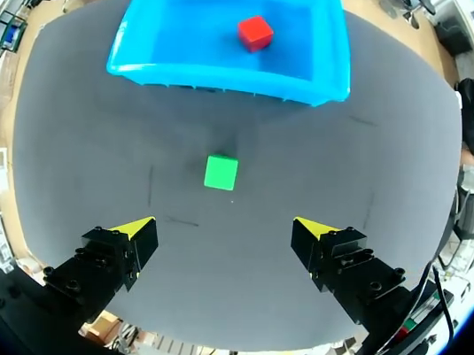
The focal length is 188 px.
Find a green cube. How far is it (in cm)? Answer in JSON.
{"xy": [220, 171], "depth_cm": 18.3}
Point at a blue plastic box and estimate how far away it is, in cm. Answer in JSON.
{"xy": [225, 21], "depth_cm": 19.6}
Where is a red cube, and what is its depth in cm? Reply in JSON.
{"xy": [256, 33], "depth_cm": 16.7}
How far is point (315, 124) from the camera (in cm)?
20.3
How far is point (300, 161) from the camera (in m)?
0.21
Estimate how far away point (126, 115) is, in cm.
21.4
